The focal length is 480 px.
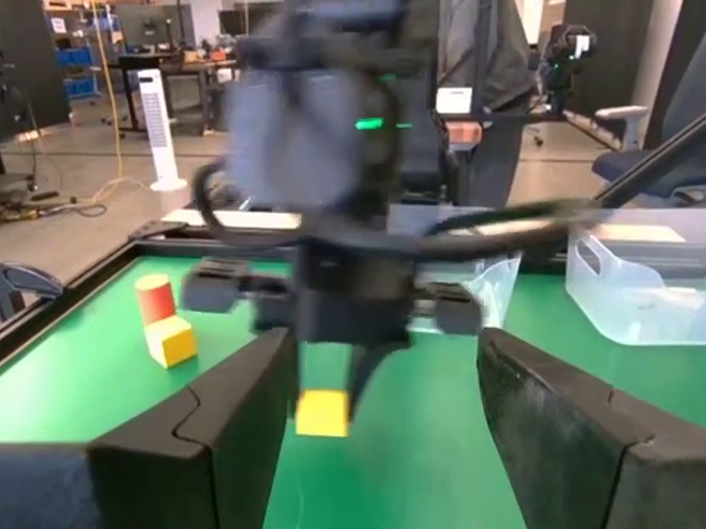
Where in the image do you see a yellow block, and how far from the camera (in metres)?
(174, 343), 0.401 metres

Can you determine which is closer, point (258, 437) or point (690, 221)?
point (258, 437)

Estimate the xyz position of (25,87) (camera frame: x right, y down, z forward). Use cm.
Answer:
(-263.9, -142.8, 377.1)

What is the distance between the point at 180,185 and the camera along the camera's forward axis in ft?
12.170

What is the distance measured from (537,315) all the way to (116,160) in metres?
4.723

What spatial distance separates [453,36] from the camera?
5.018 feet

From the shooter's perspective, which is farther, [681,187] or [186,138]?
[186,138]

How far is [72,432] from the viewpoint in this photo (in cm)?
33.9

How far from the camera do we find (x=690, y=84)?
210.3 cm

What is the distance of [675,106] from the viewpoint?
2.161 metres

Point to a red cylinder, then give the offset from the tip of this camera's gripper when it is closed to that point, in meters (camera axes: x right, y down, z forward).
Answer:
(155, 299), offset (-0.180, 0.010, 0.301)

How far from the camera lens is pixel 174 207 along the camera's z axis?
341.0 cm

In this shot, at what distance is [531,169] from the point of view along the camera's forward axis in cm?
374.7

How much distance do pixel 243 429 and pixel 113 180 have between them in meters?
4.360

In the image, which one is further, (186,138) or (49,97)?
(186,138)

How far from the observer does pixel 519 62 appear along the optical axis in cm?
158.1

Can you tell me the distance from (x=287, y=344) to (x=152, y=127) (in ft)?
12.730

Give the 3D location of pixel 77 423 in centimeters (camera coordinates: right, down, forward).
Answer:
(-20.5, 11.8, 34.6)

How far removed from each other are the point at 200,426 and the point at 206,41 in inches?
214.86
